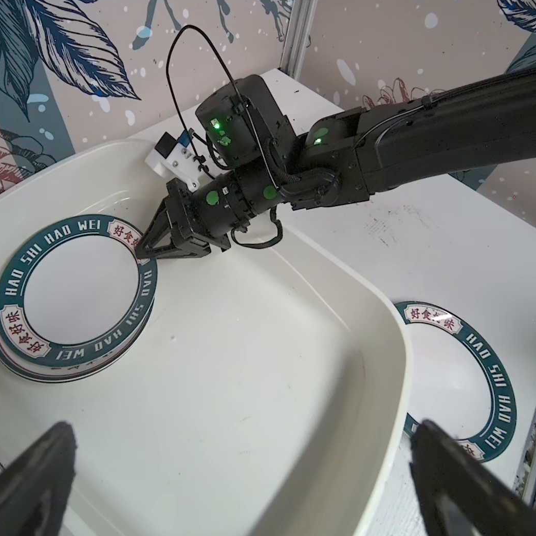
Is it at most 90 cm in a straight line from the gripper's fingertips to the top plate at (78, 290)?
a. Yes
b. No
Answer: a
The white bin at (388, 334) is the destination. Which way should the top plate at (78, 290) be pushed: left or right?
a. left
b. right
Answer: b
